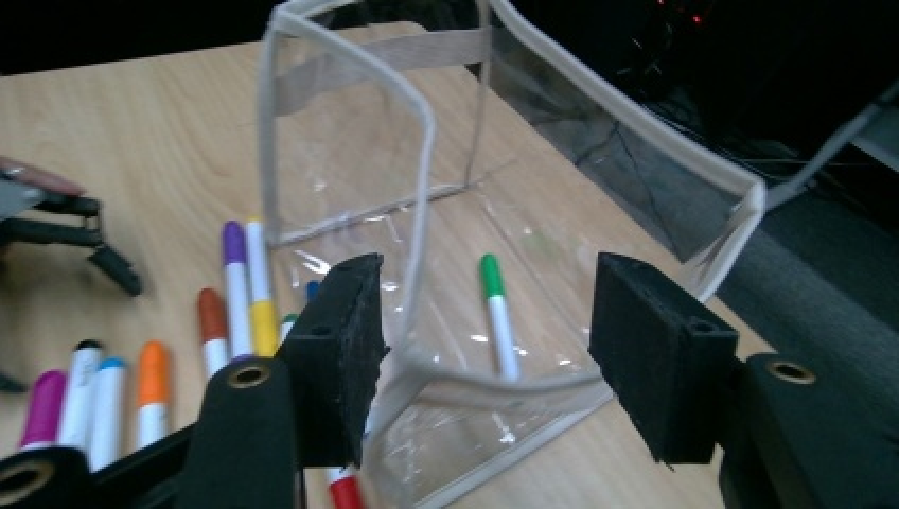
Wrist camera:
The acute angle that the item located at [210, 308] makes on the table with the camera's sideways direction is 68°.
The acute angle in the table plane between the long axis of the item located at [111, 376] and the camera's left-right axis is 71°.
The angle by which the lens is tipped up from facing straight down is 39°.
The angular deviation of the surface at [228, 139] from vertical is 90°.
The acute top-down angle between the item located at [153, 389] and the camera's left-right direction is 70°.
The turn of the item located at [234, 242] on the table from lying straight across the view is 73°.
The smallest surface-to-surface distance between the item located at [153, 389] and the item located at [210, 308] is 22 mm.
